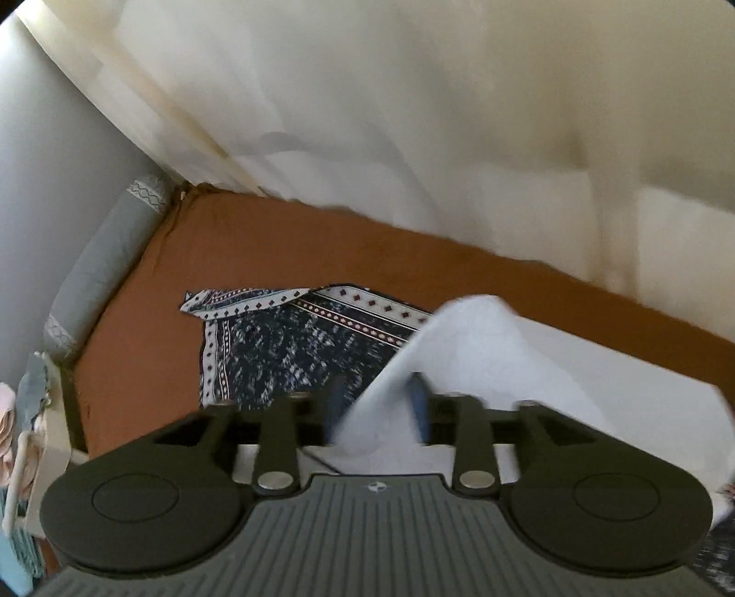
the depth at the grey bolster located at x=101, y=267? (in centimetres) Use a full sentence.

The z-distance from the camera to the grey bolster located at x=101, y=267 is 73.0cm.

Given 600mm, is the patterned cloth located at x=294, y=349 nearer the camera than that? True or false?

True.

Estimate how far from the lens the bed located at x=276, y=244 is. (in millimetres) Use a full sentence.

The distance between the lens and the bed located at x=276, y=244 is 500mm.

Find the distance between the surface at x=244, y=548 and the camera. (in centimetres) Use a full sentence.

The camera sees the surface at x=244, y=548 at a depth of 3.9cm.

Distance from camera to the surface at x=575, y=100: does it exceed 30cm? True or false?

False.

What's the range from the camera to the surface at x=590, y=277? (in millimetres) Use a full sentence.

Measured from the camera, the surface at x=590, y=277 is 271mm away.

